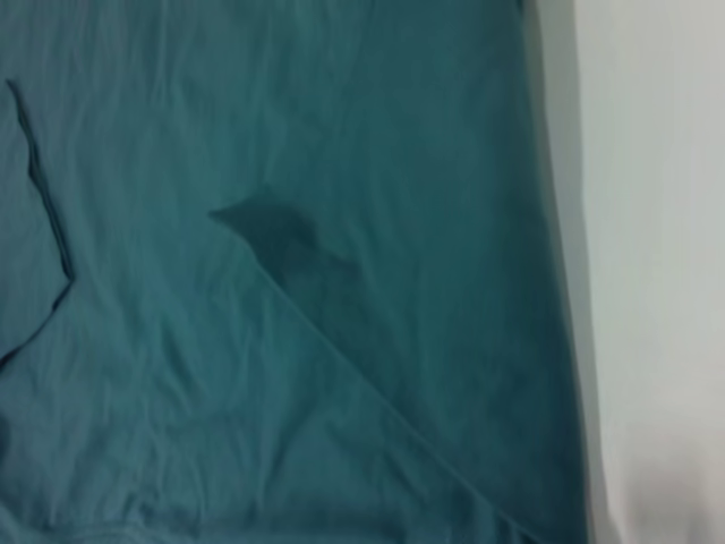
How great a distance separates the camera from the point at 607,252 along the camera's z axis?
0.21 metres

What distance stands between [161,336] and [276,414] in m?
0.09

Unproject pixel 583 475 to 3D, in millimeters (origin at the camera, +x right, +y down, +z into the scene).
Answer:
(66, 62, 214)

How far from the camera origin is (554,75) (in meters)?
0.23

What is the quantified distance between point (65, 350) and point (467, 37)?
30.2 centimetres

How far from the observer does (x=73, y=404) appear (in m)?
0.40

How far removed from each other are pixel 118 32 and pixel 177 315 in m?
0.18

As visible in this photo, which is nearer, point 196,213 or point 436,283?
point 436,283

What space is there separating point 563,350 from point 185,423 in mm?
196

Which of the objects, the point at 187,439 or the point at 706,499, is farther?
the point at 187,439

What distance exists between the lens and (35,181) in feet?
1.50

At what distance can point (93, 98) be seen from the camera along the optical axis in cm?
42.3

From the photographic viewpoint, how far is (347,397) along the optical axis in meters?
0.27

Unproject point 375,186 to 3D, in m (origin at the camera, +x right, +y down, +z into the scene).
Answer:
(0.002, -0.035, 0.273)

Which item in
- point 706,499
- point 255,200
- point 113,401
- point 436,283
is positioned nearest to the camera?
point 706,499

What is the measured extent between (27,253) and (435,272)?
0.32 meters

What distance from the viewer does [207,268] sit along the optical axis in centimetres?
33.6

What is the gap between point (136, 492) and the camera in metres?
0.35

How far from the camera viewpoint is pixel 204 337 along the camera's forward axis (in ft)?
1.09

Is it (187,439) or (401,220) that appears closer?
(401,220)

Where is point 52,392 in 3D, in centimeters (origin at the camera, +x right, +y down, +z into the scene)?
(-19.1, 7.1, 41.7)

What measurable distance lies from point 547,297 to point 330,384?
0.325 ft

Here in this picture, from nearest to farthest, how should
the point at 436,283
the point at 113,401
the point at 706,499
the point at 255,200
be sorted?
the point at 706,499
the point at 436,283
the point at 255,200
the point at 113,401
